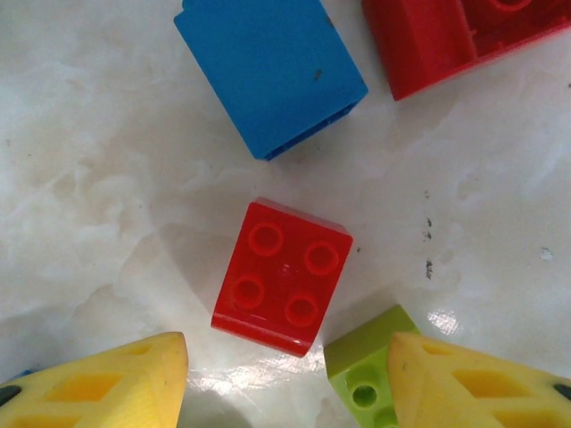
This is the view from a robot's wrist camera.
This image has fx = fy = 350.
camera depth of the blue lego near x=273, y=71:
82 millimetres
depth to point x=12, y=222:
122 millimetres
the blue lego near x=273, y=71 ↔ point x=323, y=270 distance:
53 millimetres
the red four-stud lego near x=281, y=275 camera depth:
101 millimetres
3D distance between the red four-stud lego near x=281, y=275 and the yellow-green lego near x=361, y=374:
38 millimetres
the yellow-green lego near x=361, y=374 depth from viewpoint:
104 millimetres
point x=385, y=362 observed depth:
104 millimetres
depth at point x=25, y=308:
126 millimetres
